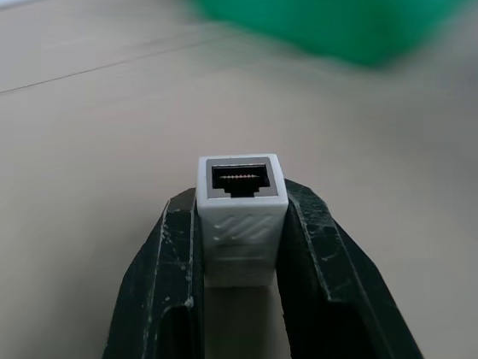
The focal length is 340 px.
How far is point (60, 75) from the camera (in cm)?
19.5
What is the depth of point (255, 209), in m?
0.07
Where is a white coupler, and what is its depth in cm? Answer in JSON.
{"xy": [241, 219], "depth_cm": 7.6}
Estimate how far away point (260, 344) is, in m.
0.08
